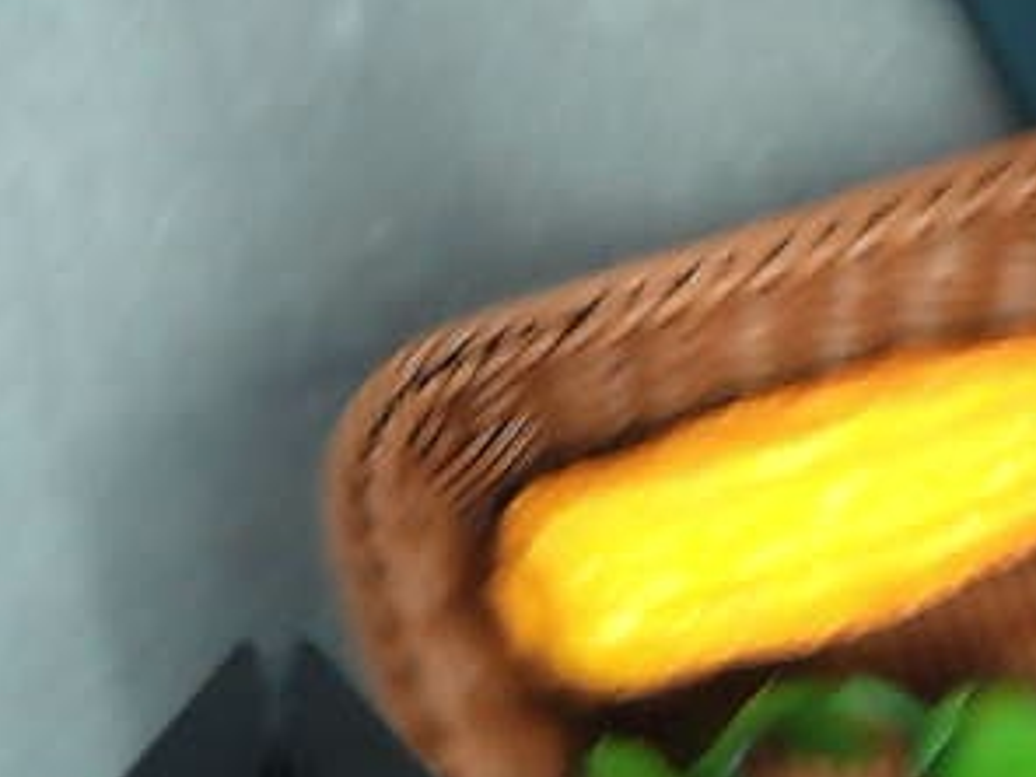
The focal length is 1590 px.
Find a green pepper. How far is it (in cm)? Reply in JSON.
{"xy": [1027, 775], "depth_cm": 28.8}
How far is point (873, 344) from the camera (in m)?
0.338
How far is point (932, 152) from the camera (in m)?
0.391
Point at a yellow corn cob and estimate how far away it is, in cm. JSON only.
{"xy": [806, 512], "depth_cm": 29.7}
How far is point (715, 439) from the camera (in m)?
0.311
